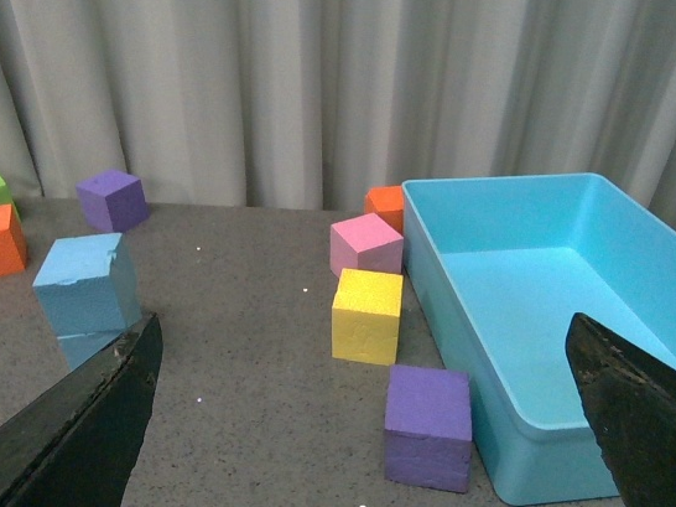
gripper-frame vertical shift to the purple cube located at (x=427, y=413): down by 22 cm
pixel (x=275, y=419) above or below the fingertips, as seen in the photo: below
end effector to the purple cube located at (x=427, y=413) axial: 15 cm
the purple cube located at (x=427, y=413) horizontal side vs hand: right
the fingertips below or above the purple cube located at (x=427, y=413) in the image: above
